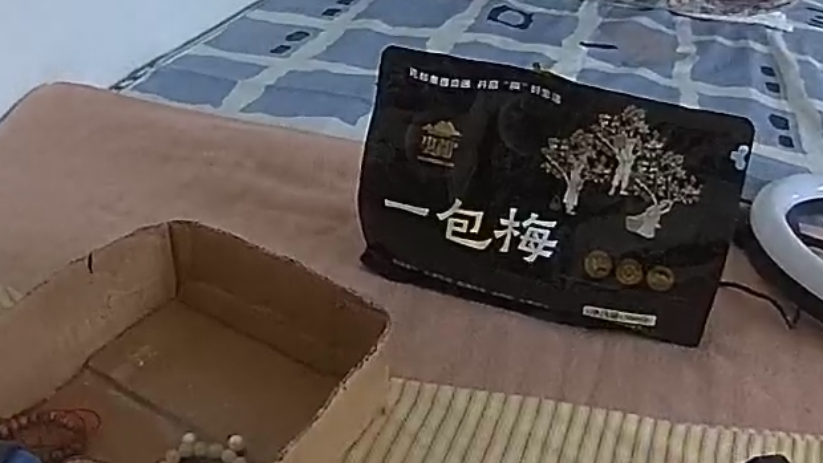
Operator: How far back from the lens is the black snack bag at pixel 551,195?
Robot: The black snack bag at pixel 551,195 sits about 19.3 in away.
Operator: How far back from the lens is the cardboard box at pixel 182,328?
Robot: The cardboard box at pixel 182,328 sits about 18.8 in away.
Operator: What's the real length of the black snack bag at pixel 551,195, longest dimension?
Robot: around 9.2 in
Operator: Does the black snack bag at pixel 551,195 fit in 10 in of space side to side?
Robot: yes
